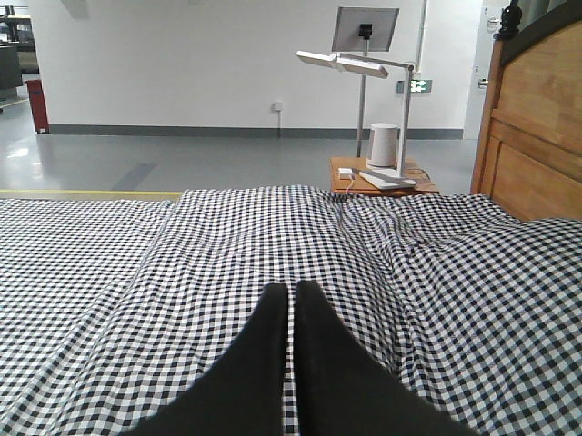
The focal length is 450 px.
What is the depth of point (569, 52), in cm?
107.5
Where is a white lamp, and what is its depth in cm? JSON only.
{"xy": [355, 63], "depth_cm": 150.3}
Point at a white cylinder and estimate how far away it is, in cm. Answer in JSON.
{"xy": [384, 144], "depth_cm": 188.5}
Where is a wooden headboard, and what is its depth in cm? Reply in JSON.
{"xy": [532, 127], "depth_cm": 122.4}
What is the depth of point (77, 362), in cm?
77.4
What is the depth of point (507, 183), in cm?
138.4
